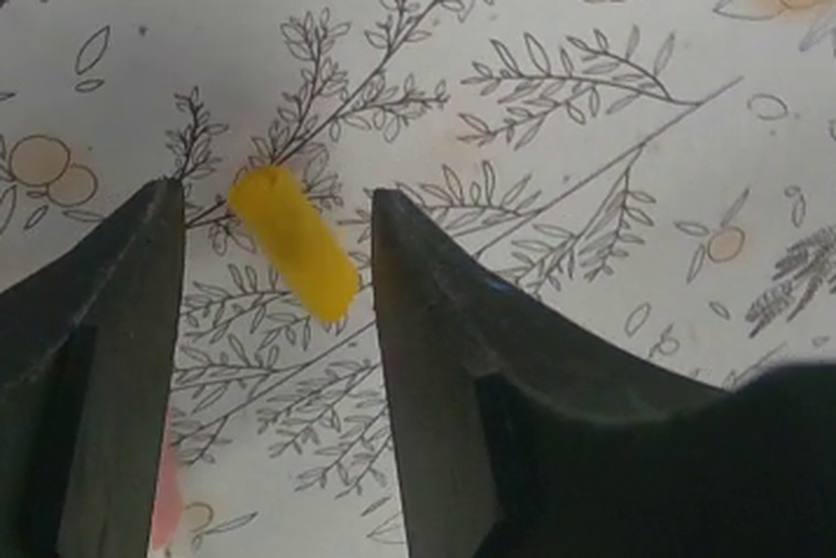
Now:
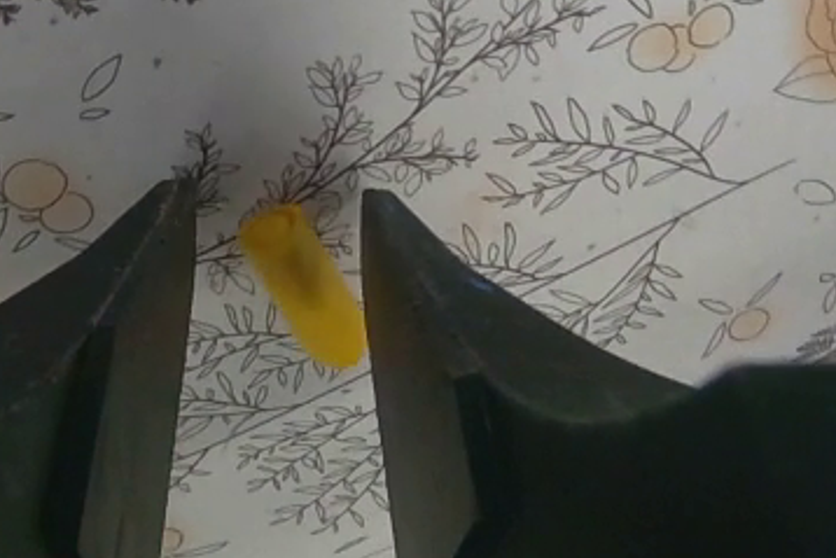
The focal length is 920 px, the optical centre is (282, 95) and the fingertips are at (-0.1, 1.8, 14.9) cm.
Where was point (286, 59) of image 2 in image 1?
[260, 18]
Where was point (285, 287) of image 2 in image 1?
[281, 245]
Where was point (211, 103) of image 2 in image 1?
[196, 66]
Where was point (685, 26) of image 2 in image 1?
out of view
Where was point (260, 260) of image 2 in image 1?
[255, 219]
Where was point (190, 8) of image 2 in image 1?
out of view
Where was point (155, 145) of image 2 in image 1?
[148, 113]
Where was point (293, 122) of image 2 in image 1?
[273, 79]
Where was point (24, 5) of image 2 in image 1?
out of view
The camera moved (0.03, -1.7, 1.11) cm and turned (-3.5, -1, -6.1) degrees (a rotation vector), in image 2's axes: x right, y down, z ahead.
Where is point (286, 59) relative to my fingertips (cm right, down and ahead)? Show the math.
In image 1: (260, 18)
Lens distortion: small
Without the rotation = (260, 18) rotated by (3.5, 1, 6.1) degrees = (287, -40)
Disparity in y = -40 - 59 = -99 px
Pixels from centre = -40 - 95 = -135 px
Depth = (focal length · move down - pixels from centre · move ahead) / disparity = (920 · (-1.7) - (-135) · 1.11) / (-99) = (-1564 - (-149.85)) / (-99) = -1414.15 / (-99) = 14.3 cm
Right of the camera = (x - centre x) · depth / focal length = (286 - 282) · 14.3 / 920 = 0.1 cm
Down from the camera = (y - centre y) · depth / focal length = (59 - 95) · 14.3 / 920 = -0.6 cm
From the fingertips = (right, down, depth) - fingertips = (0.1, -0.6, 14.3) - (-0.1, 1.8, 14.9) = (0.2, -2.4, -0.6) cm
Would closing now pinch that exact spot? no
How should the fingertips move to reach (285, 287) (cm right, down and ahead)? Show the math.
In image 1: (281, 245)
Lens distortion: small
Without the rotation = (281, 245) rotated by (3.5, 1, 6.1) degrees = (284, 188)
Disparity in y = 188 - 287 = -99 px
Pixels from centre = 188 - 95 = 93 px
Depth = (focal length · move down - pixels from centre · move ahead) / disparity = (920 · (-1.7) - 93 · 1.11) / (-99) = (-1564 - 103.23) / (-99) = -1667.23 / (-99) = 16.8 cm
Right of the camera = (x - centre x) · depth / focal length = (285 - 282) · 16.8 / 920 = 0.1 cm
Down from the camera = (y - centre y) · depth / focal length = (287 - 95) · 16.8 / 920 = 3.5 cm
From the fingertips = (right, down, depth) - fingertips = (0.1, 3.5, 16.8) - (-0.1, 1.8, 14.9) = (0.2, 1.7, 1.9) cm
Would closing now pinch that exact spot? no
